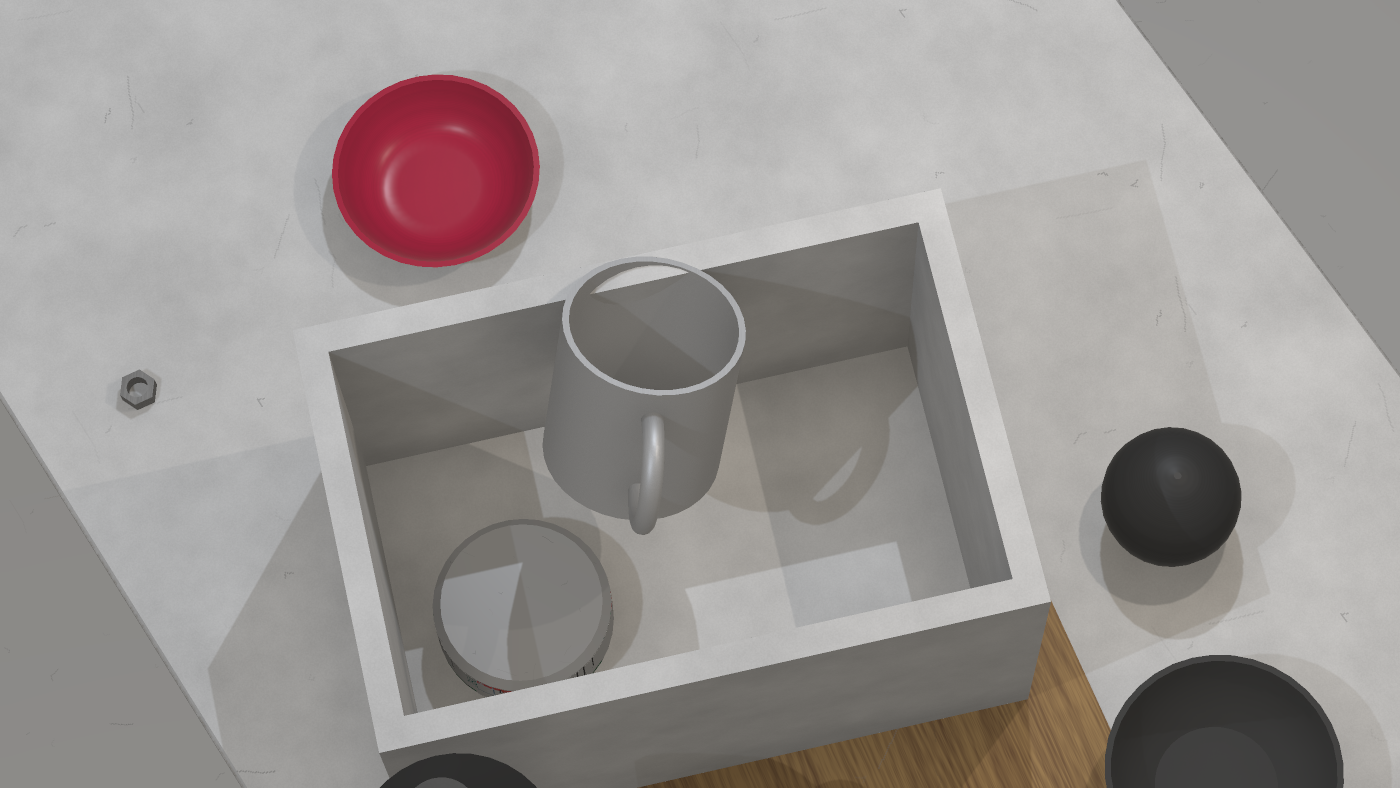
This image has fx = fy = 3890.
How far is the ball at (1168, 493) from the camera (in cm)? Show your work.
Physical span ≈ 6.6 cm
Opposite edges: (1132, 439), (1209, 555)
Span in the image = √((1209 - 1132)² + (555 - 439)²) = 139 px
Depth = focal length × physical span / span in the image = 3890 × 6.6 / 139 = 184.7 cm
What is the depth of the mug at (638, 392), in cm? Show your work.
Physical span ≈ 8.0 cm
Opposite edges: (553, 375), (729, 412)
Span in the image = √((729 - 553)² + (412 - 375)²) = 180 px
Depth = focal length × physical span / span in the image = 3890 × 8.0 / 180 = 172.9 cm
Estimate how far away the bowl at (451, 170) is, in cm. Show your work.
Physical span ≈ 10.3 cm
Opposite edges: (332, 170), (539, 170)
Span in the image = 539 - 332 = 207 px
Depth = focal length × physical span / span in the image = 3890 × 10.3 / 207 = 193.6 cm
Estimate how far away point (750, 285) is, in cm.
178.9
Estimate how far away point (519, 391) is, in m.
1.854
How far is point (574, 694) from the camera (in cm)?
169.3
